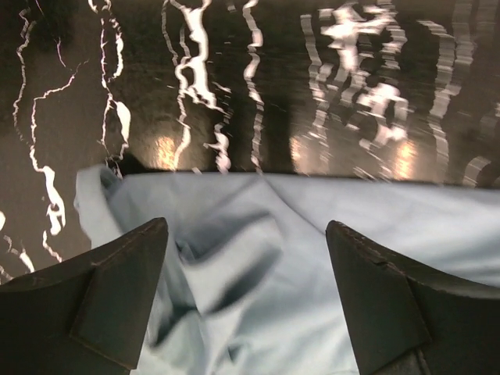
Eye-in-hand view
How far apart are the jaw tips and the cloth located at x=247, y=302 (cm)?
8.2cm

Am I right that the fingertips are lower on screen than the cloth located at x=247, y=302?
no

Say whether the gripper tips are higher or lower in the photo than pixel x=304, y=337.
higher

